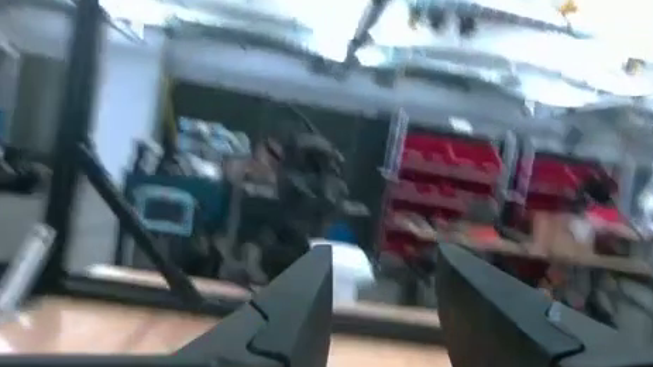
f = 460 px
- Is the camera closer to the surface at <105, 345> than to the surface at <134, 302>? Yes or no?
- yes
- Between the surface at <519, 199> and the surface at <615, 59>, what's the distance?
- 158.2 cm
- The surface at <322, 31> vs the surface at <99, 182>, which is nearer the lens?
- the surface at <99, 182>
- What's the depth to the surface at <116, 323>?
- 64.1 cm
